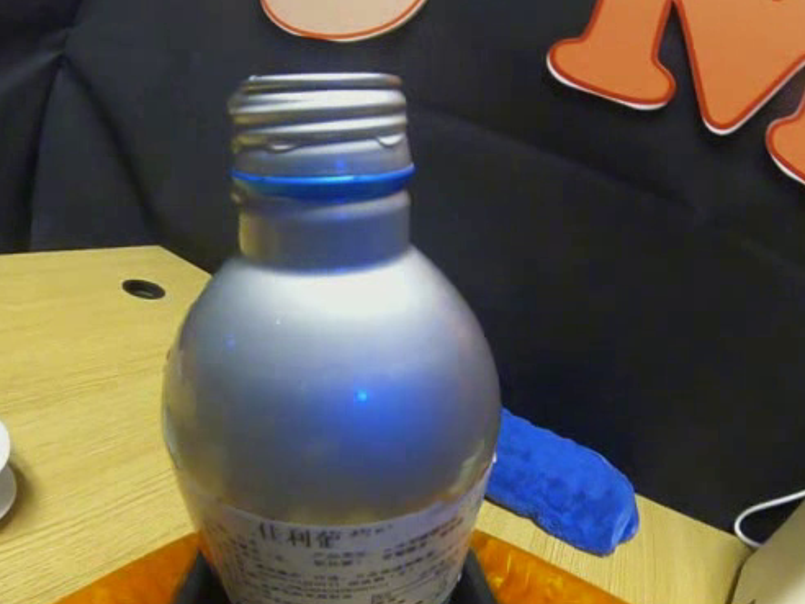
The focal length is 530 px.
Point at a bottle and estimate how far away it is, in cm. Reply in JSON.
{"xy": [331, 398], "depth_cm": 7.2}
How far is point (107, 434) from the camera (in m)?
0.353
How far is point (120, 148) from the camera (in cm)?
66.0
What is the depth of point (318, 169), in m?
0.069
